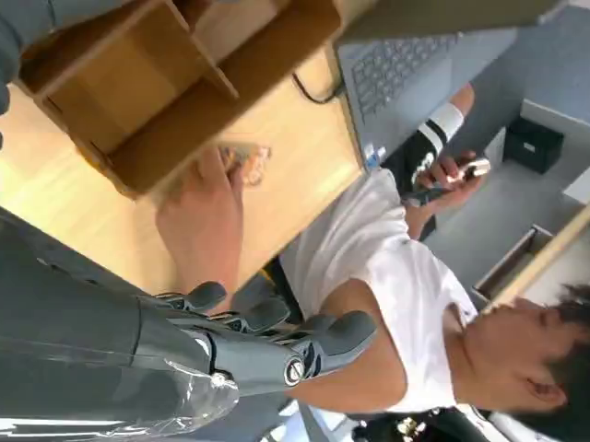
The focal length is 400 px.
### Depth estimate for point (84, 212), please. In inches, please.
15.2 inches.

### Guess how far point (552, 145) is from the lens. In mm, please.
2583 millimeters.

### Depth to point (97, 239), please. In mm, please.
413 millimeters.

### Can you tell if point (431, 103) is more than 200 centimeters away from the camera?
Nope.

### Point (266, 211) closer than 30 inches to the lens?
Yep.

